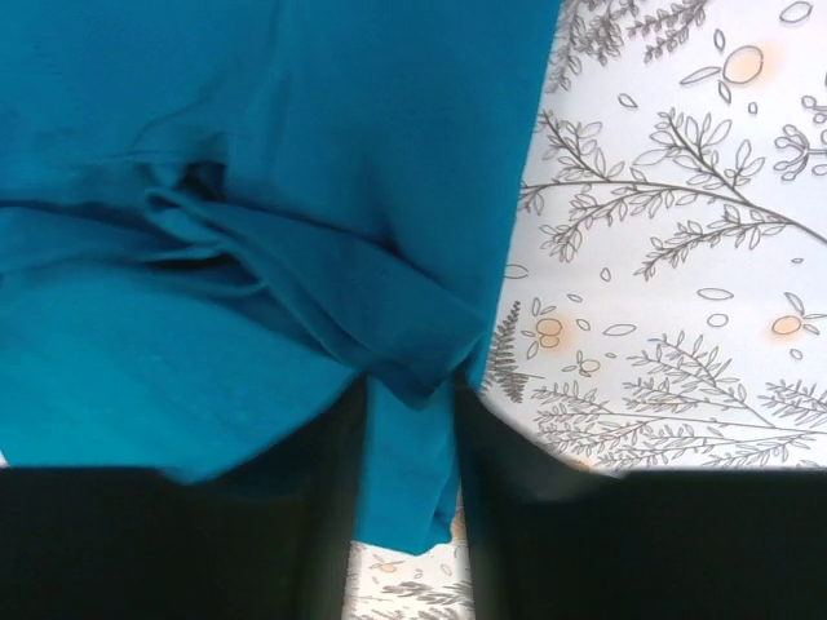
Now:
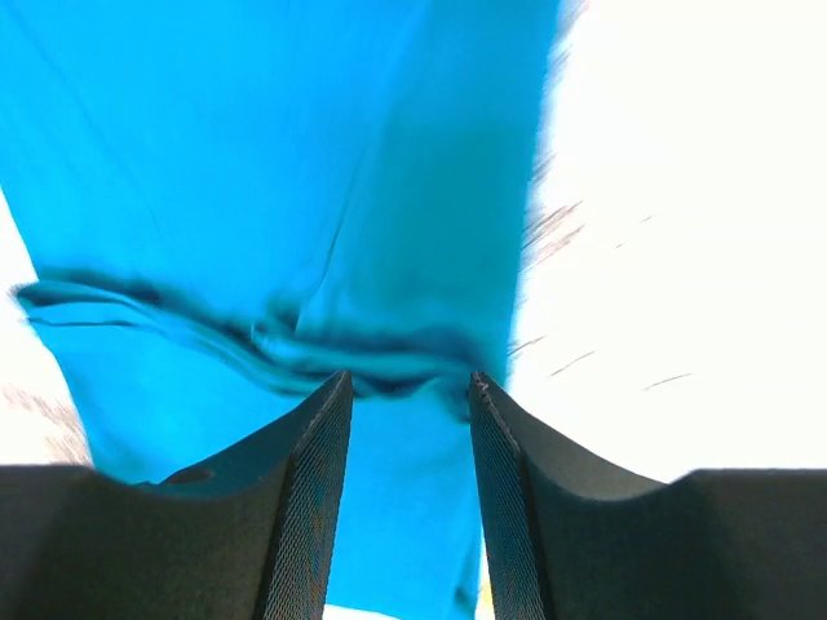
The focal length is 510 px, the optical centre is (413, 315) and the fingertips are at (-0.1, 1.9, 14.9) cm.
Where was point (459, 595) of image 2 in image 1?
[436, 514]
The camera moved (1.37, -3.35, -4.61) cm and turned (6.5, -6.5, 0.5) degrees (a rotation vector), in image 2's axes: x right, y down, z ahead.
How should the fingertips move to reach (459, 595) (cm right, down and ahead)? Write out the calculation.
Match in image 1: (436, 514)
Lens distortion: small
With the camera's turn undone = (436, 514) rotated by (-6.5, 6.5, -0.5) degrees = (500, 587)
Parallax in x = 500 - 459 = 41 px
Pixels from centre = 500 - 413 = 87 px
Depth = (focal length * move right - pixels from centre * move ahead) / parallax = (510 * 1.37 - 87 * (-4.61)) / 41 = (698.7 - (-401.07)) / 41 = 1099.77 / 41 = 26.8 cm
Right of the camera: about 2.4 cm
Down from the camera: about 14.9 cm
From the fingertips = (right, down, depth) - fingertips = (2.4, 14.9, 26.8) - (-0.1, 1.9, 14.9) = (2.5, 13.0, 11.9) cm
Between the fingers? no
